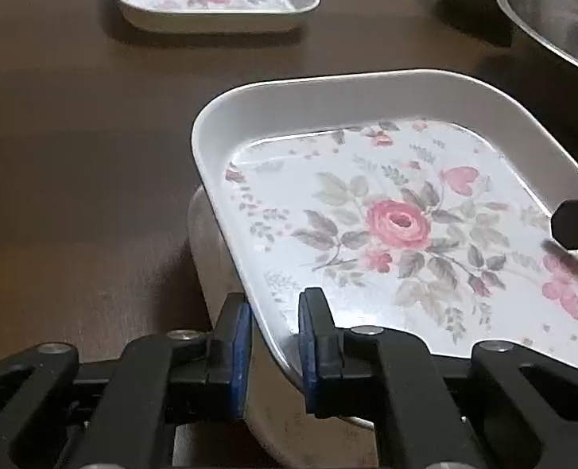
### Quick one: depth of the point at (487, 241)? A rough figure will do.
21 centimeters.

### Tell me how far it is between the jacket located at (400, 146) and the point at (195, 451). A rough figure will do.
Not in the image.

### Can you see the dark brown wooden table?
Yep.

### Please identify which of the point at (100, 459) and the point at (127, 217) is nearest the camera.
The point at (100, 459).

